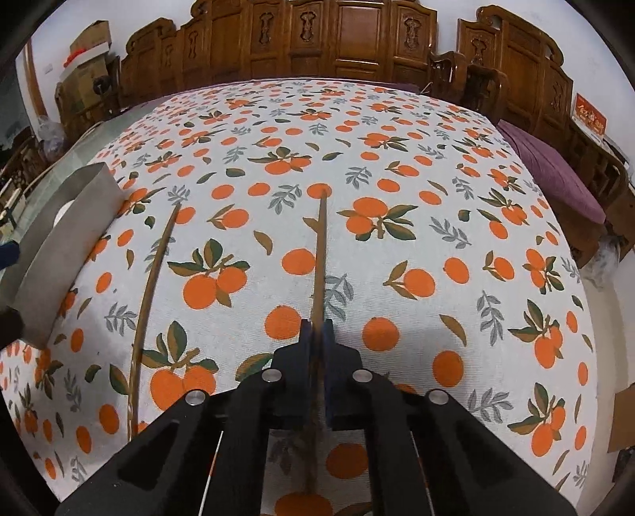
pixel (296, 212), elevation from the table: 0.0cm
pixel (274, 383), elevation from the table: 4.5cm
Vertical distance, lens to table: 12.7cm
